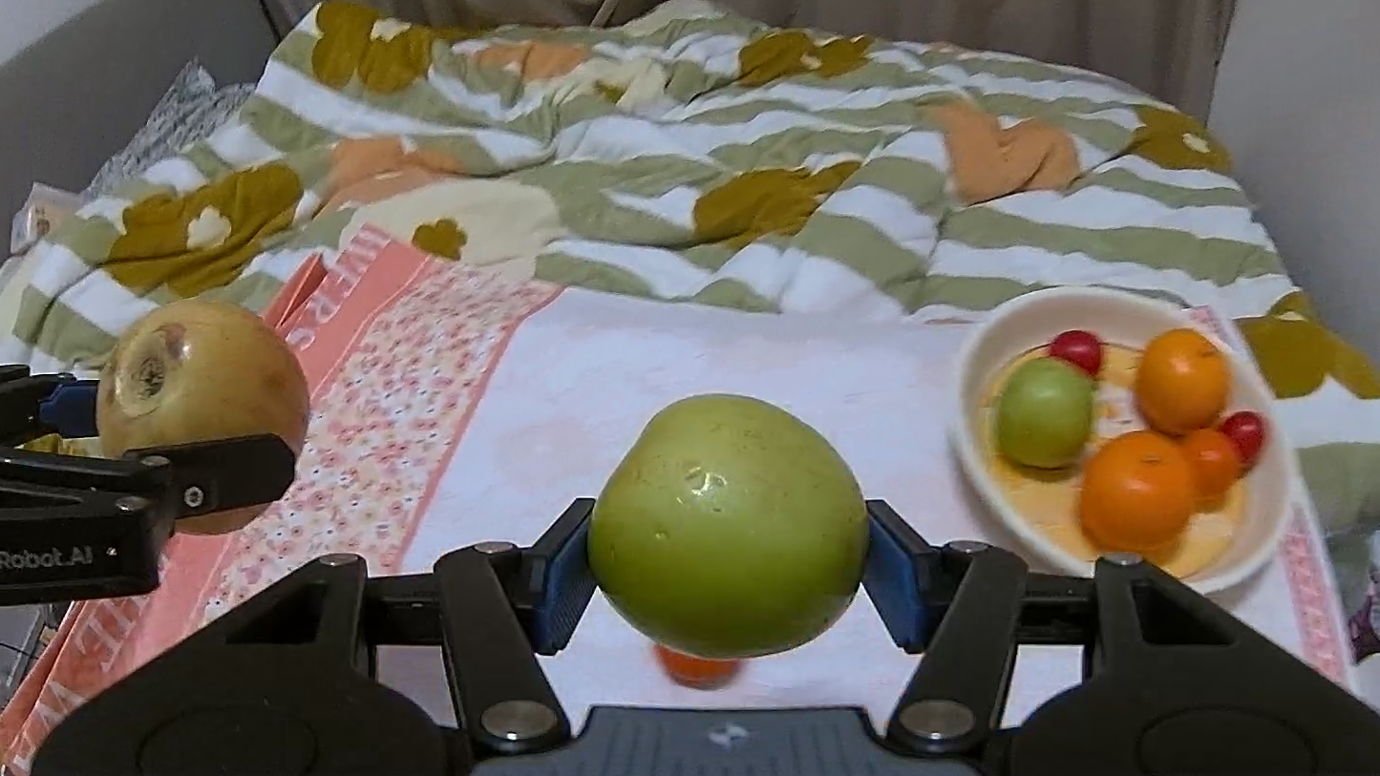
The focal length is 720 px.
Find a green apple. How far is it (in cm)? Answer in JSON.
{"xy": [728, 534], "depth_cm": 10.9}
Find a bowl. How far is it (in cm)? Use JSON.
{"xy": [1026, 324], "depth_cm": 37.6}
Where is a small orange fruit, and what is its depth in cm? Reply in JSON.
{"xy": [1211, 452], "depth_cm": 28.9}
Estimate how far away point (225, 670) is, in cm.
5.4
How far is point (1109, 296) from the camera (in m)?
0.38
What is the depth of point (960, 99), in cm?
95.2
